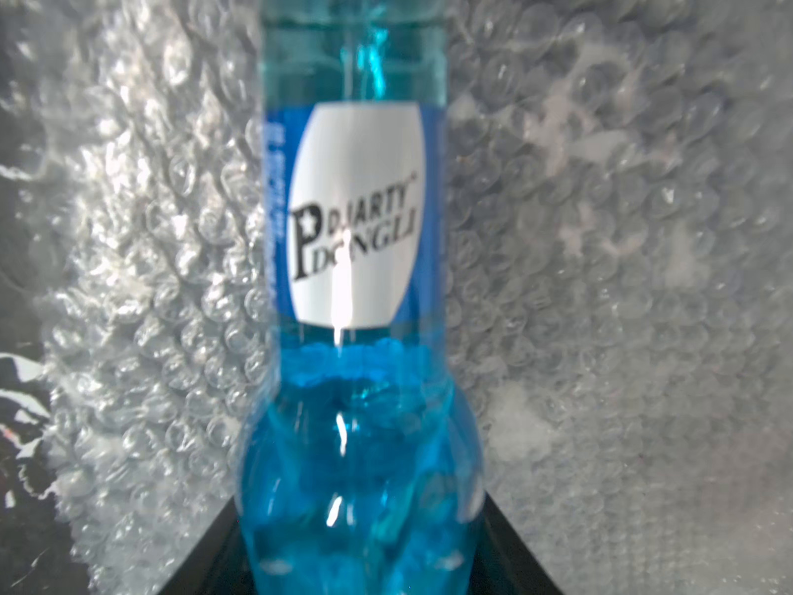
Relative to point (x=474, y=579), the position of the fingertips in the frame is higher.
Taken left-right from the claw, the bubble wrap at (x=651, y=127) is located 77 mm to the right.
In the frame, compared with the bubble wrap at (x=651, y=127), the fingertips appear lower.
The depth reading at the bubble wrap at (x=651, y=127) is 90 mm.
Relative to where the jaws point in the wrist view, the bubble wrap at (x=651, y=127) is 87 mm up.
